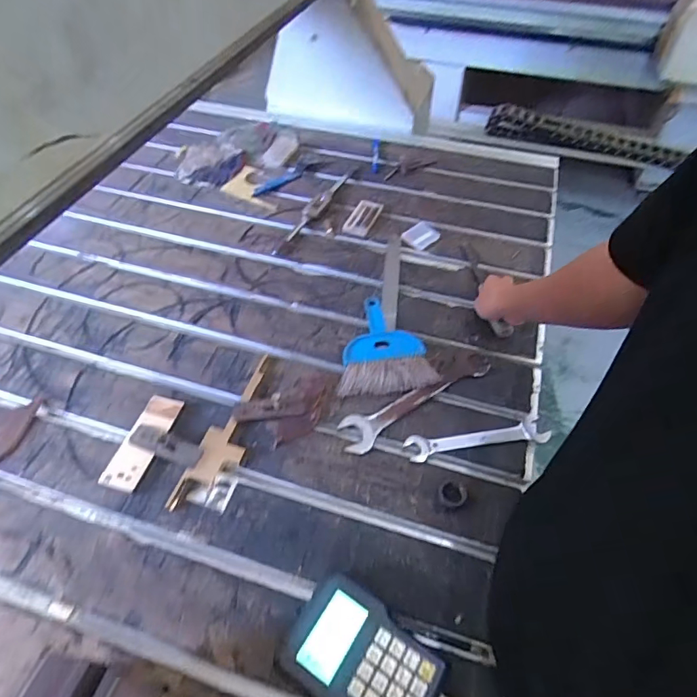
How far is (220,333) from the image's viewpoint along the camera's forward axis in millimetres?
744

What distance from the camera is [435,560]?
535 mm

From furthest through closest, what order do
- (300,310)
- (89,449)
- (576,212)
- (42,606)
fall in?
(576,212) → (300,310) → (89,449) → (42,606)

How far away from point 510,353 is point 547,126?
1706 mm

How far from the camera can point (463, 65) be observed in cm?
203.1

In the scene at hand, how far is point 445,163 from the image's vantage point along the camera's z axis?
106.1cm

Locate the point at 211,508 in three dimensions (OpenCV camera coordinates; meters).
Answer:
(-0.167, 0.195, 0.574)

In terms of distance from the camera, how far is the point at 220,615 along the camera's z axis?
503mm

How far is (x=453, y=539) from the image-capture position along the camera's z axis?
0.552 meters

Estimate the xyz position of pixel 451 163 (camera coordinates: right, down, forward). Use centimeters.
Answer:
(23.2, -41.4, 105.3)

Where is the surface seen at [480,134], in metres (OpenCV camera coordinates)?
(0.590, -0.953, 2.094)

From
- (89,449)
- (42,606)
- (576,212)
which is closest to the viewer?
(42,606)

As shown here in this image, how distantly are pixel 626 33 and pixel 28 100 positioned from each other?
7.212ft

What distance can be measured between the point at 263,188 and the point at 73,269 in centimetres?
39.0

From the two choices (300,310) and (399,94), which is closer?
(300,310)

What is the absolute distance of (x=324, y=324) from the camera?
75.8cm

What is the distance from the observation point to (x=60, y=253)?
858 mm

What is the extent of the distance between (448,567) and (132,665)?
1.122ft

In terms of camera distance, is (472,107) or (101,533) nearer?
(101,533)

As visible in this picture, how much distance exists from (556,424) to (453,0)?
1.647m

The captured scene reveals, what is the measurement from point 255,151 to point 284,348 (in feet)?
1.823

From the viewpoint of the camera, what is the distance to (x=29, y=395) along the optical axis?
2.206ft

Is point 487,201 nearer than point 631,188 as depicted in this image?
Yes
